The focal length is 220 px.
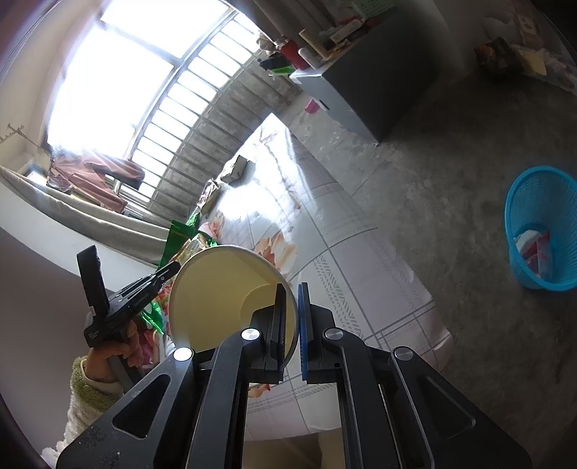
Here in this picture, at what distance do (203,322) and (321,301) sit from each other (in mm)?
109

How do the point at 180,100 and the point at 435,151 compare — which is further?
the point at 180,100

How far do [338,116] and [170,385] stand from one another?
111.0cm

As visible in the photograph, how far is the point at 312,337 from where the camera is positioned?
0.081 metres

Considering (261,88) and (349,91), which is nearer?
(349,91)

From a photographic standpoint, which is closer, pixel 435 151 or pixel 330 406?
pixel 330 406

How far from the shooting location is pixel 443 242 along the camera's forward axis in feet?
1.769

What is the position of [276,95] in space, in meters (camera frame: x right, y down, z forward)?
(-0.164, -1.327, 1.762)

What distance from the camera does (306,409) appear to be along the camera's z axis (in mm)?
158

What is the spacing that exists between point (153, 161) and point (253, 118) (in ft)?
3.556

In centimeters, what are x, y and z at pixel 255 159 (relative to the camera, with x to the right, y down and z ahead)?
(-8.4, -16.8, 45.5)

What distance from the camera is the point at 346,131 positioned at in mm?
1042

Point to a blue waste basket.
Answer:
[541, 223]

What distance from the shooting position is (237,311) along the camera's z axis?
0.134 meters

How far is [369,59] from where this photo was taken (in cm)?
59.7

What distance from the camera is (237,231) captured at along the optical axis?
380mm

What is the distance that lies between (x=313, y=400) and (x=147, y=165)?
238.3 cm

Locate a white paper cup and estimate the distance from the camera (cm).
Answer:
(224, 296), 13.2 cm

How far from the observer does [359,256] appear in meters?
0.198
